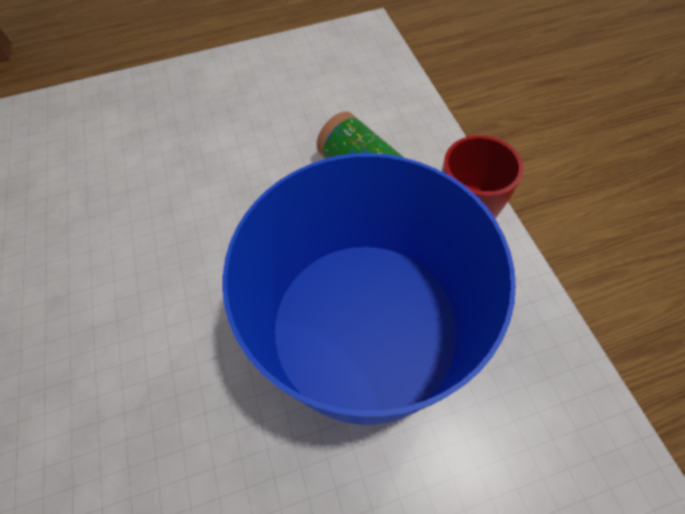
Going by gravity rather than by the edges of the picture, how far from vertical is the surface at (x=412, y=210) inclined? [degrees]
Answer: 5
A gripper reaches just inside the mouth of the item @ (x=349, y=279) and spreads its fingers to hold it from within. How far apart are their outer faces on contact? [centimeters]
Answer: 23.1
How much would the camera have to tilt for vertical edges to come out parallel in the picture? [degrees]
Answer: 61
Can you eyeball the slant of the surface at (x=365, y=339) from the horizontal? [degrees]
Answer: 0
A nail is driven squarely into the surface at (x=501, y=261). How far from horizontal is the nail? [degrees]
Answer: 5
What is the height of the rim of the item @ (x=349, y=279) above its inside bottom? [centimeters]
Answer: 15.0
